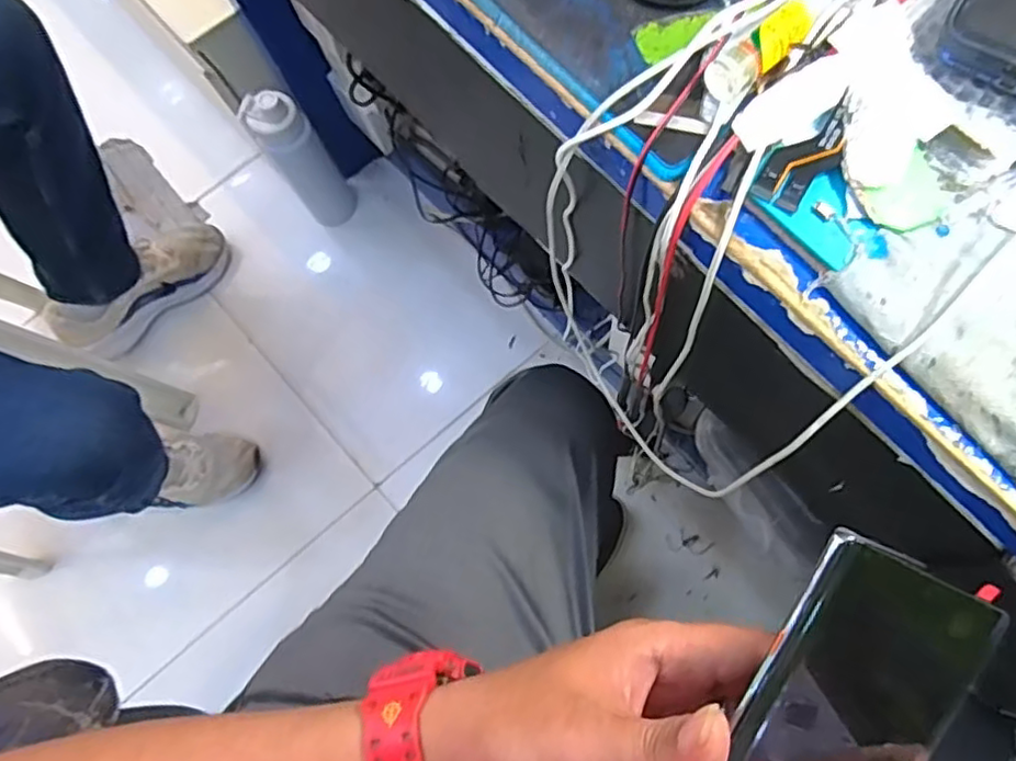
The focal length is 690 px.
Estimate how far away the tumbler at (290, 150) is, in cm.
107.6
